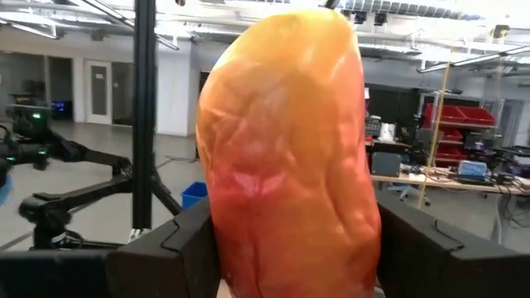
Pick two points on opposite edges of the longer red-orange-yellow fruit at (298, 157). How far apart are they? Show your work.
Real size ≈ 4.6 cm
Edges: (204, 169), (364, 150)
Size in pixels = √((364 - 204)² + (169 - 150)²) = 161 px
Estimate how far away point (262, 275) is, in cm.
7.4
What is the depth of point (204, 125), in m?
0.08
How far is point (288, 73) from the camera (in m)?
0.07
